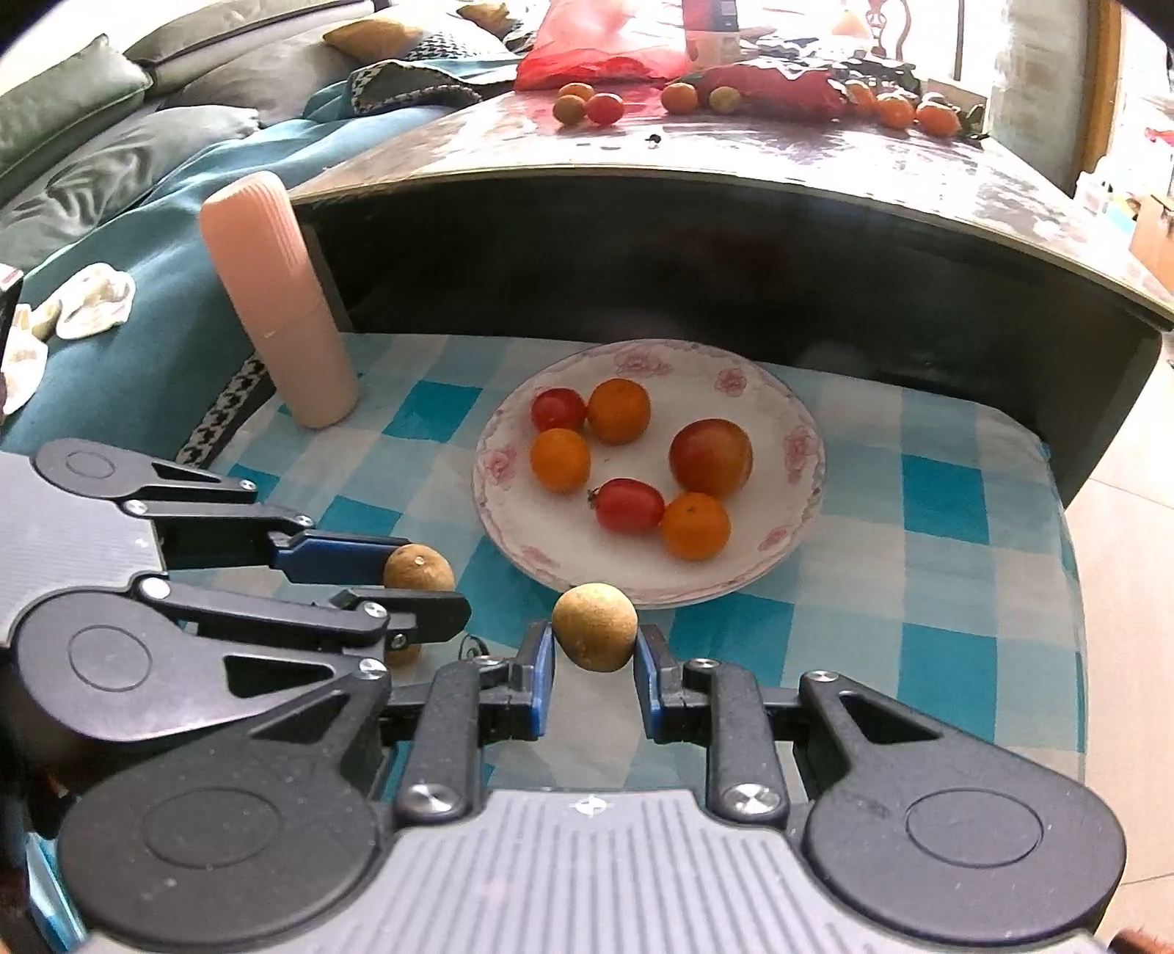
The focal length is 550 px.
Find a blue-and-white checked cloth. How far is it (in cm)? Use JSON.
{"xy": [931, 581], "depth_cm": 23.8}
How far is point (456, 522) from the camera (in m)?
0.300
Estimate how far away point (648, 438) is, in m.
0.310
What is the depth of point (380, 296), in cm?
39.7
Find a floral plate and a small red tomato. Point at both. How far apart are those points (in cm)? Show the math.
Floral plate: pixel (548, 534), depth ≈ 27.6 cm
Small red tomato: pixel (625, 505), depth ≈ 26.2 cm
Difference across the image ≈ 4.1 cm
Depth difference = 27.6 − 26.2 = 1.4 cm
Straight-line distance = √(difference across the image² + depth difference²) = √(4.1² + 1.4²) = 4.3 cm
